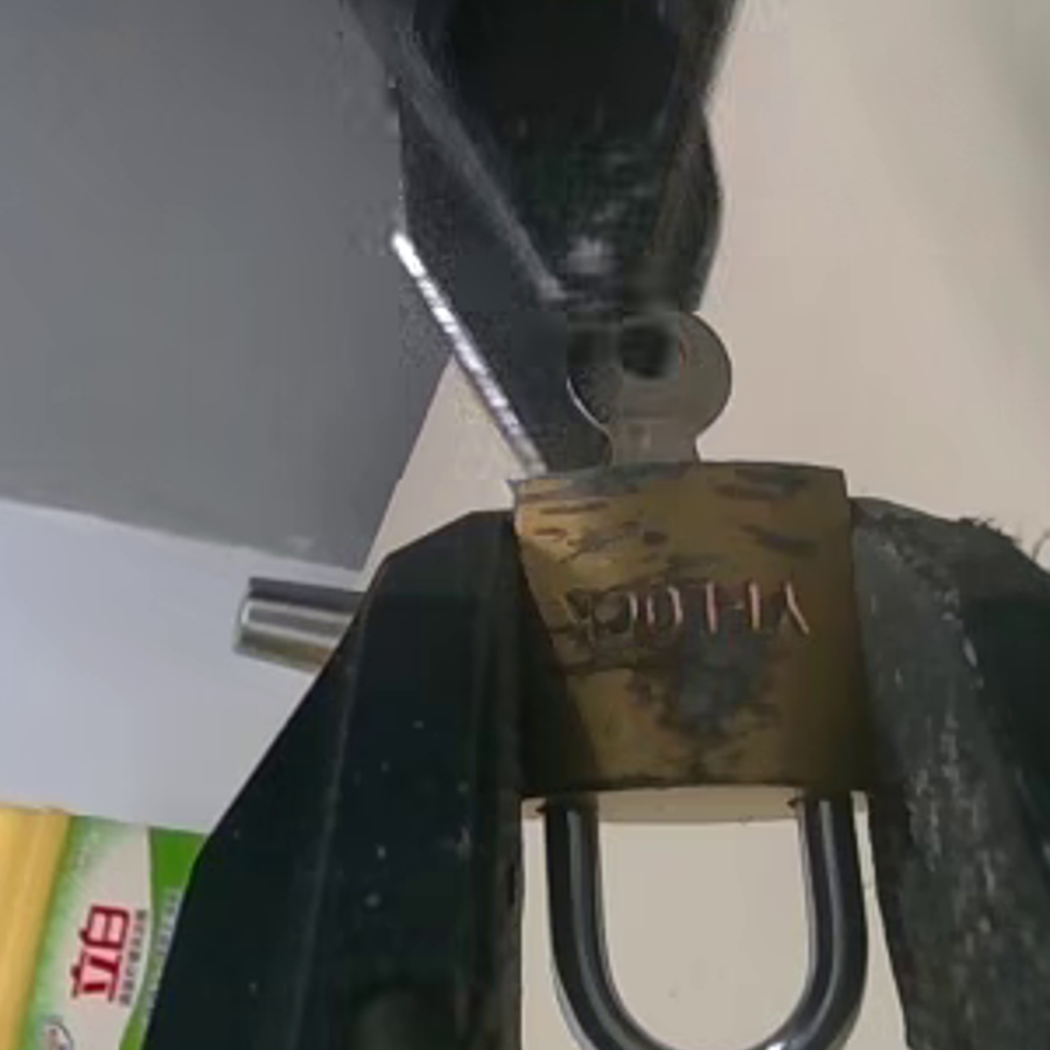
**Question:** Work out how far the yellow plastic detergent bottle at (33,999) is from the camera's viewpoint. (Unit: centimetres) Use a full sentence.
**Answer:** In this image, the depth of the yellow plastic detergent bottle at (33,999) is roughly 51.9 cm.

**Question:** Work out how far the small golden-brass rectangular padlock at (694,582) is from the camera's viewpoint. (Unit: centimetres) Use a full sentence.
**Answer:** In this image, the depth of the small golden-brass rectangular padlock at (694,582) is roughly 9.0 cm.

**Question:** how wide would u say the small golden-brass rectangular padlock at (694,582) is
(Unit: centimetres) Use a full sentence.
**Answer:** The real width of the small golden-brass rectangular padlock at (694,582) is roughly 2.0 cm.

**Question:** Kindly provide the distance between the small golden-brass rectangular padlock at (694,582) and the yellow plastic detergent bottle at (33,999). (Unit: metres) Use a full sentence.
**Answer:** The direct distance between the small golden-brass rectangular padlock at (694,582) and the yellow plastic detergent bottle at (33,999) works out to 0.521 m.

